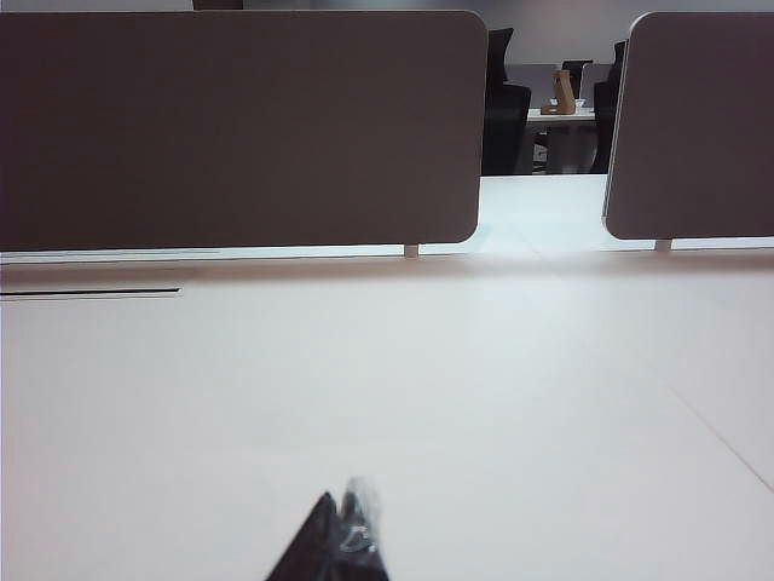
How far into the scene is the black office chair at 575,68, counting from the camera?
187.3 inches.

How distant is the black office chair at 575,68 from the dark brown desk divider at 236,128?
184.3 inches.

